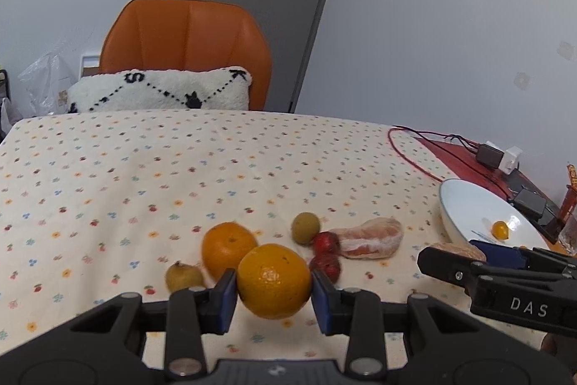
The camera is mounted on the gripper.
(1) if the fingers only open to 1 centimetre, is the green-brown fruit near (306, 228) narrow enough for them? (yes/no)
Solution: No
(2) To bring the green-brown fruit near (306, 228) to the small brown fruit near (183, 277), should the robot move it toward the left or the right side of the image?
Solution: Left
